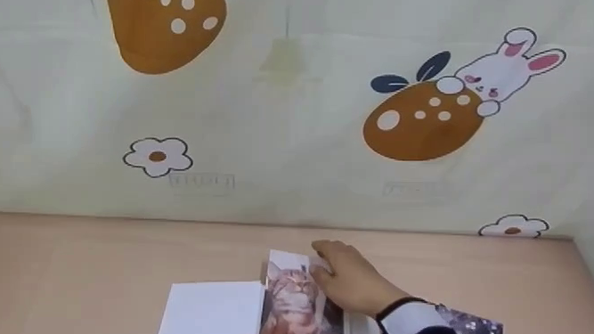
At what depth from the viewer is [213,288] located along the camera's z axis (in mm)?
643

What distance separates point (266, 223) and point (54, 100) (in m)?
0.355

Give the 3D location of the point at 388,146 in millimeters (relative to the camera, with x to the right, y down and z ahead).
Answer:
(109, -26, 579)

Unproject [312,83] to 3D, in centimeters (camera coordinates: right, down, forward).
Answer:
(1.6, -9.0, 50.0)

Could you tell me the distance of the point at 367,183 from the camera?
647mm

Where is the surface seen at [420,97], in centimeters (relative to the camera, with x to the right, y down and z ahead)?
(13.4, -7.7, 52.1)

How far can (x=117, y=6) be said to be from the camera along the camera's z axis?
0.413 meters

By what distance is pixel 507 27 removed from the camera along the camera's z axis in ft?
1.477

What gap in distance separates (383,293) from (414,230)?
9.88 inches

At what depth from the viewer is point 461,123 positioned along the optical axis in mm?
553

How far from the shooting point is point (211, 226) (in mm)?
711

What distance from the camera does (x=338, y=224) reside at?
28.44 inches

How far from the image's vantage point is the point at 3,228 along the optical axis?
0.659 meters

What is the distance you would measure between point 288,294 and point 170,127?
259 mm

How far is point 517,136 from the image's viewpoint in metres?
0.570

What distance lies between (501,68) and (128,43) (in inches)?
14.67

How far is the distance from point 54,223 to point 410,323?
1.701 feet
